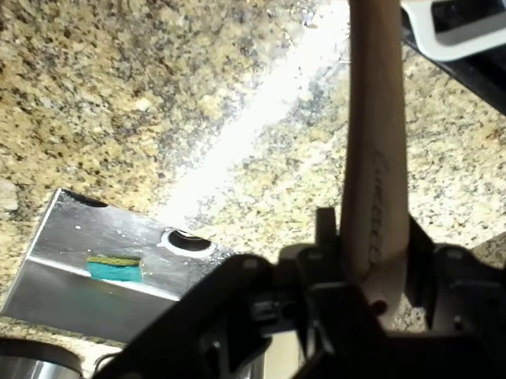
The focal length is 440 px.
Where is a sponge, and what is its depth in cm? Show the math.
Location: (118, 268)
Endpoints: (87, 266), (141, 270)
Apparent size = sqrt((141 - 87)**2 + (270 - 266)**2) = 54 px
Actual size ~ 11.9 cm
Depth = focal length * actual size / apparent size = 440 * 11.9 / 54 = 97.0 cm
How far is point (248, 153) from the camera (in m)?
0.48
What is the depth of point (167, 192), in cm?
53.1
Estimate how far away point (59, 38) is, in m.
0.37
